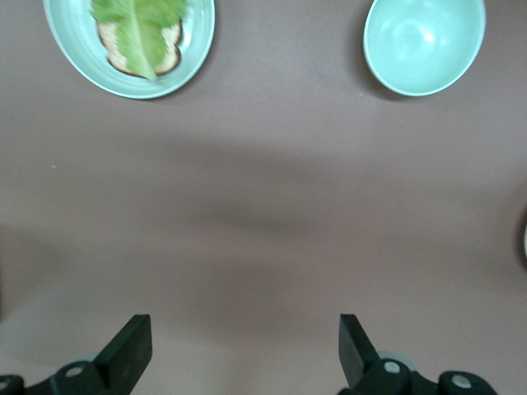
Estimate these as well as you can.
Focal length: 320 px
State the up/down offset of the blue plate @ [72, 24] from the gripper's pointing line in the gripper's frame. Give it in inches. Round it. Use a full sentence. In the tool frame, the up-or-down offset from the tool line to the blue plate @ [72, 24] is 10 in up.
Camera view: the blue plate @ [72, 24] left or right of the gripper? Use a full sentence. The lateral correction needed for the blue plate @ [72, 24] is to the left.
What is the projected distance from the fingertips to the blue plate @ [72, 24] along the approach direction in inches? Round it. Use a full sentence. Only counting the approach direction, the blue plate @ [72, 24] is forward of the fingertip plane by 10 in.
